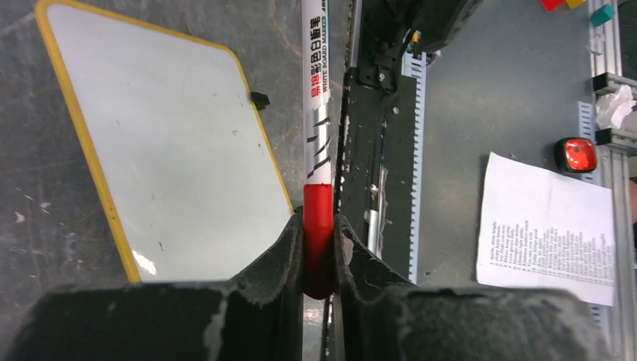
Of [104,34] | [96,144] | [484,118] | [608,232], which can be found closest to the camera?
[96,144]

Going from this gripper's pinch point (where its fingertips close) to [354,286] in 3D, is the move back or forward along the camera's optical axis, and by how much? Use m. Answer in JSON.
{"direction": "back", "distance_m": 0.077}

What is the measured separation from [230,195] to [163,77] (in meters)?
0.127

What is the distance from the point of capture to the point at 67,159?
0.365 m

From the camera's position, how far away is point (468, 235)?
1.648ft

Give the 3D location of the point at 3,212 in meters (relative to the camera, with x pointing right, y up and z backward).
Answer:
(-0.339, -0.033, -0.341)

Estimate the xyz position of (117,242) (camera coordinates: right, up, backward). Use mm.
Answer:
(-143, -42, -224)

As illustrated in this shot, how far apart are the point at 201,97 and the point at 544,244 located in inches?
22.50

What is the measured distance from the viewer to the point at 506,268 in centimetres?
51.1

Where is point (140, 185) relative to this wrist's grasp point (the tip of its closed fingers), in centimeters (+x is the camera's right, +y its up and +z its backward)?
(-13.9, 1.6, -9.8)

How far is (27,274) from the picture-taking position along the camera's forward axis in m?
0.340

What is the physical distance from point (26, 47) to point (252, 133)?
0.897ft

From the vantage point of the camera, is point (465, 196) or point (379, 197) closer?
point (379, 197)

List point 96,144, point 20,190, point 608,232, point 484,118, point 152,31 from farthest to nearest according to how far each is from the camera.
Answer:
1. point 608,232
2. point 484,118
3. point 20,190
4. point 152,31
5. point 96,144

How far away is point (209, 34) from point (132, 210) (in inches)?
11.55

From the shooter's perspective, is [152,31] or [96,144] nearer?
[96,144]

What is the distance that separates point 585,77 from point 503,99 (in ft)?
0.740

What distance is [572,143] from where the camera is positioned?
0.567 metres

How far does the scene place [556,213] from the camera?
55.9 cm

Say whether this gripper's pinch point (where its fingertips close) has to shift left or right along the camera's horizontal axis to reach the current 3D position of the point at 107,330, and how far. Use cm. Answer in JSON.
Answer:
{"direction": "left", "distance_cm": 1.9}

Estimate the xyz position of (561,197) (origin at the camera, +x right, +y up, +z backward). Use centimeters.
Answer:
(42.0, -2.8, -56.8)

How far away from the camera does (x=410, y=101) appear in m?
0.505

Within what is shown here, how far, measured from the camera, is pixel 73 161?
14.44 inches

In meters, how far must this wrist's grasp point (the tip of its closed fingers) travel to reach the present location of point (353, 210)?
0.311

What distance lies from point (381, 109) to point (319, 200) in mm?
400

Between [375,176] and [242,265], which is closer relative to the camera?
[242,265]

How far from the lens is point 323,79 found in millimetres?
119
